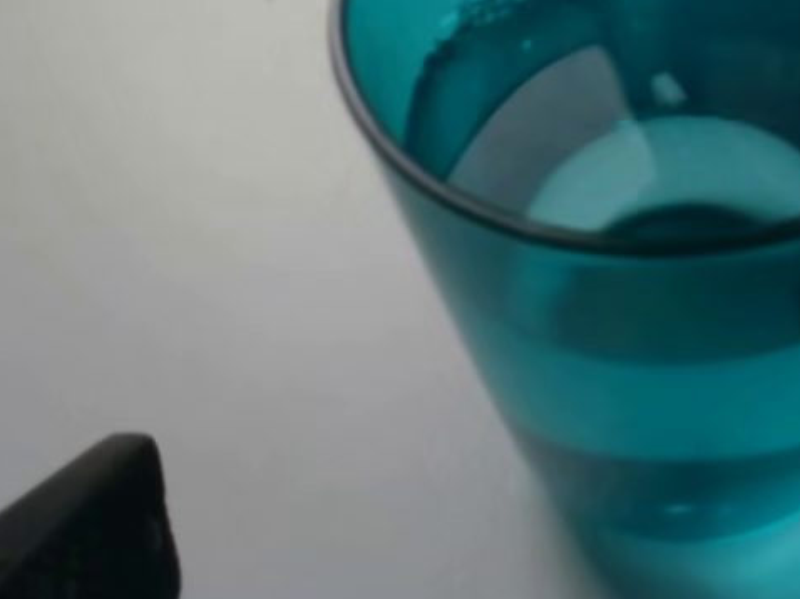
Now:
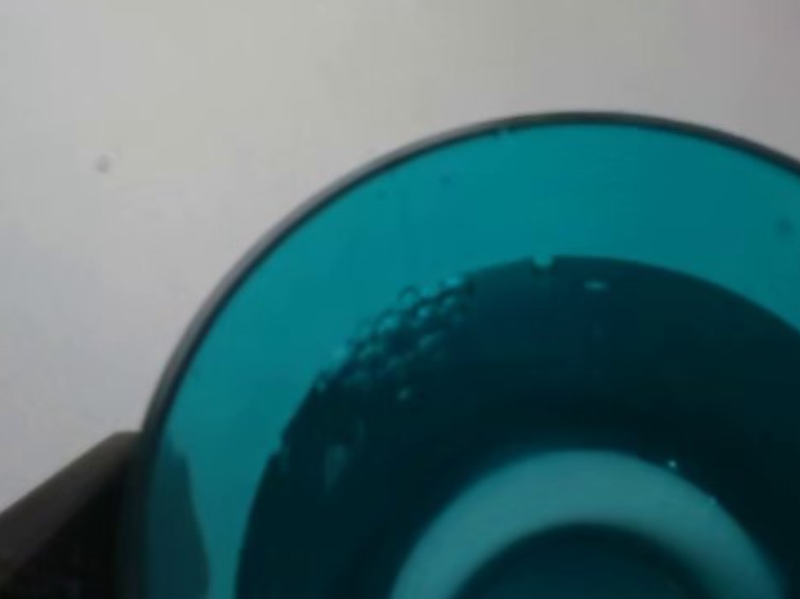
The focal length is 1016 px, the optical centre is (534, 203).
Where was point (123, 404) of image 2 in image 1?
[294, 168]
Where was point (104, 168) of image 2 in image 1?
out of view
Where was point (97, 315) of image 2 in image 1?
[269, 104]
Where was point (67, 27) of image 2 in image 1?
out of view
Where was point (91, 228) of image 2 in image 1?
[260, 39]
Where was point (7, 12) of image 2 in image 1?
out of view
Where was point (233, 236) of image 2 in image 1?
hidden
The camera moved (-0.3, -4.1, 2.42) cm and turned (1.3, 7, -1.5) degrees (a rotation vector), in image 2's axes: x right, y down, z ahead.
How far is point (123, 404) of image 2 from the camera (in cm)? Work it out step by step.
Same point in image 1: (294, 168)
Lens distortion: small
With the camera's turn undone = (294, 168) rotated by (-1.3, -7, 1.5) degrees = (159, 182)
Shift in y = 182 - 404 = -222 px
Pixels from centre = 182 - 203 = -21 px
Depth = (focal length * move down - pixels from centre * move ahead) / shift = (1016 * (-4.1) - (-21) * 2.42) / (-222) = (-4165.6 - (-50.82)) / (-222) = -4114.78 / (-222) = 18.5 cm
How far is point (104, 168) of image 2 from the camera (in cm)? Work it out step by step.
Same point in image 1: out of view, so can't triangulate
Estimated depth ≈ 22.0 cm
